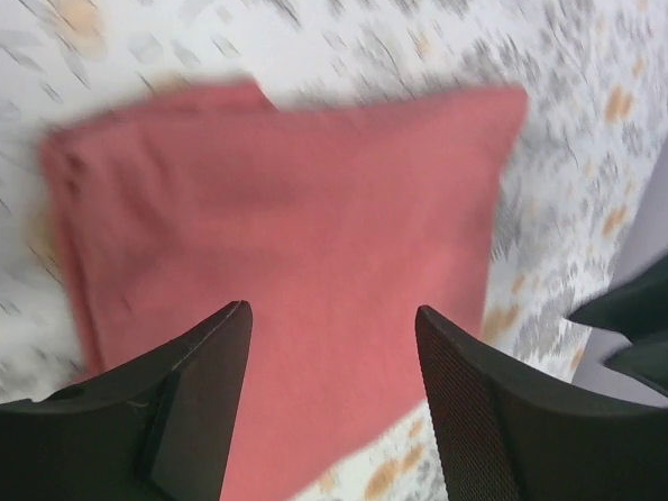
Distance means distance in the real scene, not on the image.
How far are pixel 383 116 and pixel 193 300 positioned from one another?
121 millimetres

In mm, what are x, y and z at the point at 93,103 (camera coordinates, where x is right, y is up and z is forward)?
(-80, 49, 147)

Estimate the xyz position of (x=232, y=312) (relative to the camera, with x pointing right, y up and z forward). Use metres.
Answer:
(-0.029, -0.018, 0.128)

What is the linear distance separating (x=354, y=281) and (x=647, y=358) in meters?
0.159

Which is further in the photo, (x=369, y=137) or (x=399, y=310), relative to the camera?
(x=399, y=310)

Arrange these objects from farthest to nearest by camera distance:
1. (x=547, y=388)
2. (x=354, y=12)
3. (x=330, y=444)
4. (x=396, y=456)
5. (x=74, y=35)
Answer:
(x=396, y=456), (x=330, y=444), (x=354, y=12), (x=74, y=35), (x=547, y=388)

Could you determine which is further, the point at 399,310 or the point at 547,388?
the point at 399,310

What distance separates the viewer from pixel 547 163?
0.391m

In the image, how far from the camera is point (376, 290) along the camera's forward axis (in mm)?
240

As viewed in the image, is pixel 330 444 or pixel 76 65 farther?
pixel 330 444

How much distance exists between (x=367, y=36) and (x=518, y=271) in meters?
0.295

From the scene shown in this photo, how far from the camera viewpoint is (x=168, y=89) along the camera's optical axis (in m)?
0.161

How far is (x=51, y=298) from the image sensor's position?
15.6 cm

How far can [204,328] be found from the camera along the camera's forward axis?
0.374ft

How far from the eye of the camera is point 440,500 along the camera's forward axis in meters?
0.105

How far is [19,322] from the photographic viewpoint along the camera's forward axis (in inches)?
5.99

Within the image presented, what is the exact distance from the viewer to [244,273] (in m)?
0.182

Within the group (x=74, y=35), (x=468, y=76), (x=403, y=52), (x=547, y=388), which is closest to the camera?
(x=547, y=388)

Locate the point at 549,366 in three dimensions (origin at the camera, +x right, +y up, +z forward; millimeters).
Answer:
(301, -162, 609)

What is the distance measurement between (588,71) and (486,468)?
1.381 feet

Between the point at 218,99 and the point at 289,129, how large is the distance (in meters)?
0.029

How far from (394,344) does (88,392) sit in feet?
0.684

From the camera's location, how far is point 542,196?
1.338ft
